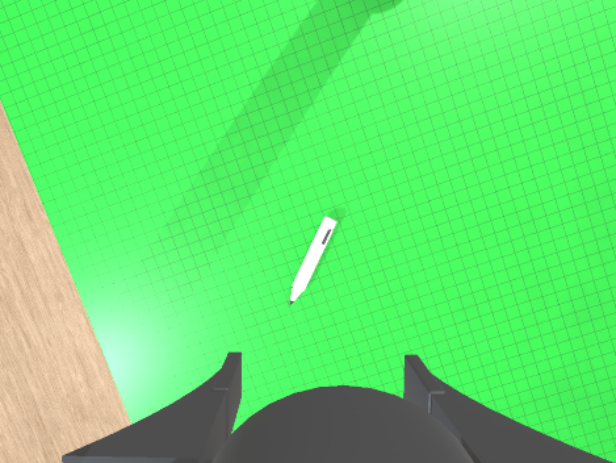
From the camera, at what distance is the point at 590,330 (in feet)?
1.493

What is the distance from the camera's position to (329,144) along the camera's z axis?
0.428m

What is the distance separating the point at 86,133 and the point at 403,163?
0.350 meters

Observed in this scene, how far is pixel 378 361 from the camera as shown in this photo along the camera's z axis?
462 millimetres

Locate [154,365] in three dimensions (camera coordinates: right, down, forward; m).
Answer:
(-0.180, 0.155, 0.465)

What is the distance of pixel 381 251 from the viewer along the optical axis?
0.444 m

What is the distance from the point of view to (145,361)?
46.4 centimetres

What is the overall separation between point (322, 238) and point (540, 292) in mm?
246

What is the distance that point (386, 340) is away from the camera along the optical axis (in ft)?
1.503

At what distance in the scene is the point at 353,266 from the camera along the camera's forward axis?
0.447m

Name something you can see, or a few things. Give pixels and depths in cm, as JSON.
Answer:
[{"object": "marker", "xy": [313, 257], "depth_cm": 43.1}]

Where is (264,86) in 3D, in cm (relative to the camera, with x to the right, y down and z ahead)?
(-4.7, -15.5, 42.0)

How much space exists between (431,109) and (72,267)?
43.5 centimetres

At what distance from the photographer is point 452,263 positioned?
1.462ft
